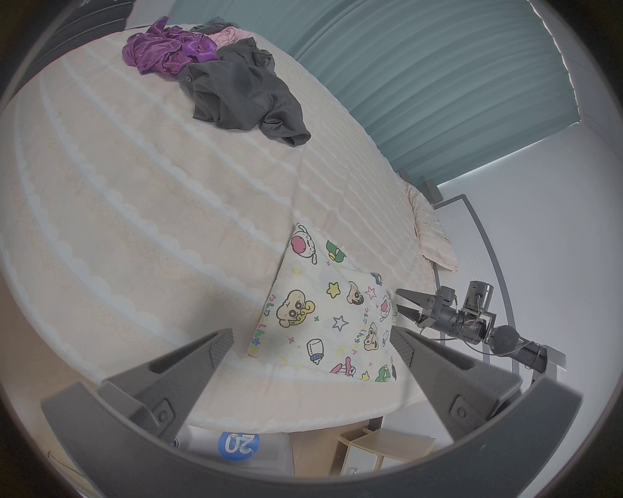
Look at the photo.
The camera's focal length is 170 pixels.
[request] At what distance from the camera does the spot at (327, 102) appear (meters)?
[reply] 0.693 m.
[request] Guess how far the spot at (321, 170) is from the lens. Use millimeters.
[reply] 388 mm.
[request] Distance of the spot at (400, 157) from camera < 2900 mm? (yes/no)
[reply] Yes.
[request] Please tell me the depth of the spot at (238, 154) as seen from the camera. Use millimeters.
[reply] 239 mm.
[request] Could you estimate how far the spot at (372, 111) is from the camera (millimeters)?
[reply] 1088 mm.
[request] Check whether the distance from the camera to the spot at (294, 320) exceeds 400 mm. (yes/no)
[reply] No.
